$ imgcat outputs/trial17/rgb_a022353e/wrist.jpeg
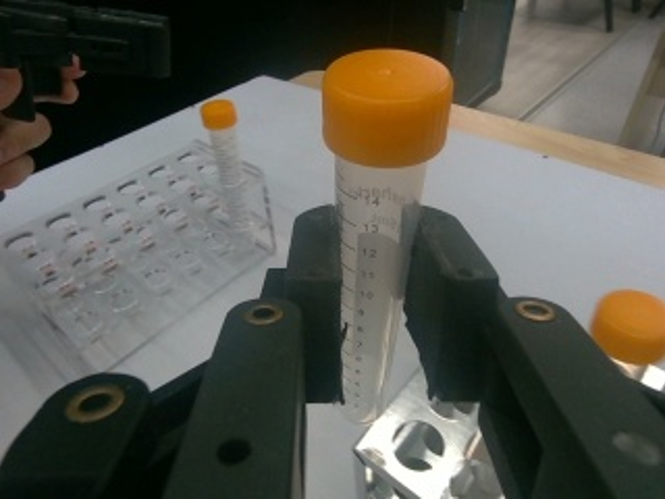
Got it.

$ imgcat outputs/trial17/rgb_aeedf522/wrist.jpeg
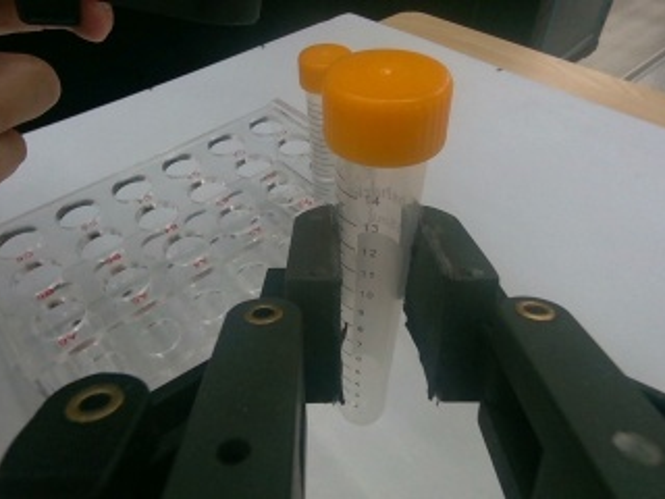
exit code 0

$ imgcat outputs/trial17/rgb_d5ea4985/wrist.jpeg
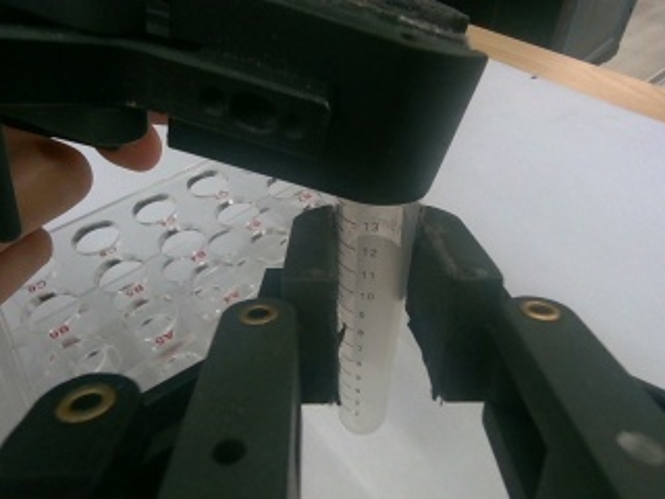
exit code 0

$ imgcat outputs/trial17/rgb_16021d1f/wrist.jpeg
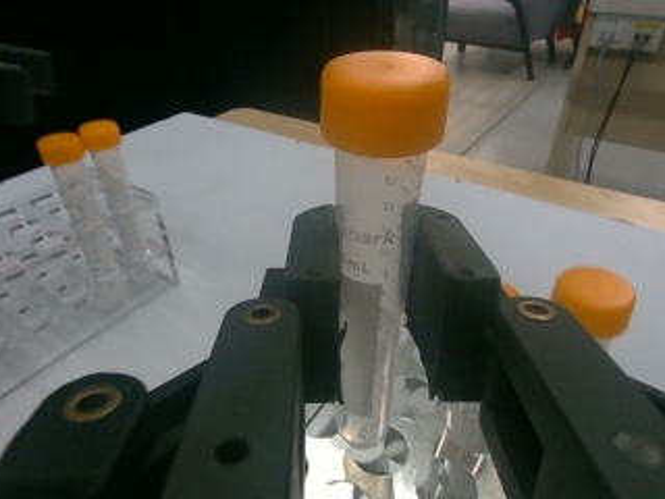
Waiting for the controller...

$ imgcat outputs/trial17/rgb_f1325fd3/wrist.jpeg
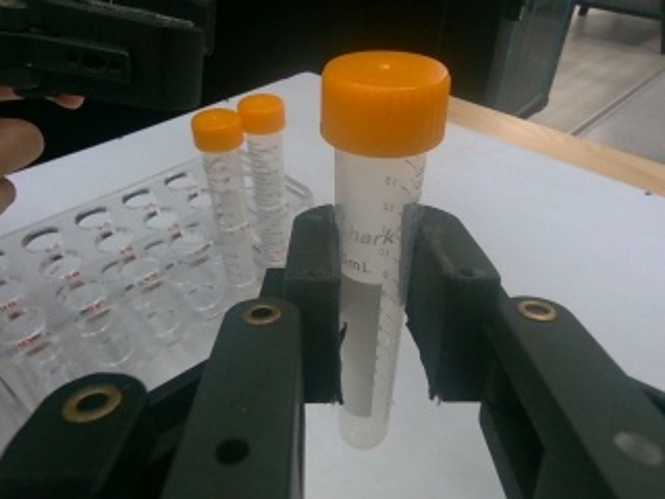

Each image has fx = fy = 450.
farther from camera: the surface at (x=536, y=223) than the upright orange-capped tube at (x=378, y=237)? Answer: yes
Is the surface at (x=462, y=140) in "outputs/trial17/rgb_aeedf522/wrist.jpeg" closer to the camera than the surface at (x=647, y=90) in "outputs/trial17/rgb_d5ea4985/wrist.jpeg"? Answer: yes
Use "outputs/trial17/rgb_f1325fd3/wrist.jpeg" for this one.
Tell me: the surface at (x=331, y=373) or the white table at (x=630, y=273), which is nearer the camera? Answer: the surface at (x=331, y=373)
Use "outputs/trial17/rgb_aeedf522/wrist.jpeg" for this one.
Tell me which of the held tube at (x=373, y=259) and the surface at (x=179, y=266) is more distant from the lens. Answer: the surface at (x=179, y=266)
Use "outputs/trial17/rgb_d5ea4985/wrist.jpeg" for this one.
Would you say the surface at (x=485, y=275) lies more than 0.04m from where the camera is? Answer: yes
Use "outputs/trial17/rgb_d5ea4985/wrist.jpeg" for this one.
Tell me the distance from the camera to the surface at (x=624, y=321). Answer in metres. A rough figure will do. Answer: 0.22m
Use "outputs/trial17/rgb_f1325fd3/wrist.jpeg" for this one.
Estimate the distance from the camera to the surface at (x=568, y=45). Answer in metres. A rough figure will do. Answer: 2.96m
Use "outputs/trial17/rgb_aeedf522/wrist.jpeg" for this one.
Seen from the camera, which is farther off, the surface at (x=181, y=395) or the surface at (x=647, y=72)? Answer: the surface at (x=647, y=72)
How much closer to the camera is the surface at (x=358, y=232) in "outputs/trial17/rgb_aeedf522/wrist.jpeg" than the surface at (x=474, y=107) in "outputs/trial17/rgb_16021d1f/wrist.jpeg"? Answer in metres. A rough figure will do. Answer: 2.70m
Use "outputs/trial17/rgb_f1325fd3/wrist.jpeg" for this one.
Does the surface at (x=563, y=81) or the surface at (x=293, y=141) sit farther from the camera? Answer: the surface at (x=563, y=81)
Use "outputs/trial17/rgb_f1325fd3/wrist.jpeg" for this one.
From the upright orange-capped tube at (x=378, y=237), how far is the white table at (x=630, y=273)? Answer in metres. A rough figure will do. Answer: 0.28m
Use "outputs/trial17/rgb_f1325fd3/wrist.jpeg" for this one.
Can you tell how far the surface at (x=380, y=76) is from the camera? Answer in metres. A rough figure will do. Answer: 0.06m
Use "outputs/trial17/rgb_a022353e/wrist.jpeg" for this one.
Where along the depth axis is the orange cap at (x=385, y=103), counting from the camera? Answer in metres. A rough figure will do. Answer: 0.06m
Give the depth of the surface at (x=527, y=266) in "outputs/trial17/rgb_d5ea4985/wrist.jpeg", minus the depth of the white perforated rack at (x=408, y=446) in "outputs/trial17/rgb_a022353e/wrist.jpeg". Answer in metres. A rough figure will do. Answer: 0.08m
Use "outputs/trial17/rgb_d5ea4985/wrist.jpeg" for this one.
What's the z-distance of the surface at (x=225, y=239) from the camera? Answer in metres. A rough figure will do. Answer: 0.17m
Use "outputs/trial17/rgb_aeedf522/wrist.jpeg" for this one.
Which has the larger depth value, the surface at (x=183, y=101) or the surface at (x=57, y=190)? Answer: the surface at (x=183, y=101)
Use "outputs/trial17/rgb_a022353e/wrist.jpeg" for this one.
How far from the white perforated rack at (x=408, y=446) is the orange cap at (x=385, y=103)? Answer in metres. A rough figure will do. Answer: 0.13m
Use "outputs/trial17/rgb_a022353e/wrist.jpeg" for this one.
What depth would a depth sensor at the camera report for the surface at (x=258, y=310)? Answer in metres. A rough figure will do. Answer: 0.07m
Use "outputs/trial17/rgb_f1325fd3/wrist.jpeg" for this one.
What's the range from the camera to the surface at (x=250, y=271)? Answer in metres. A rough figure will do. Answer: 0.24m
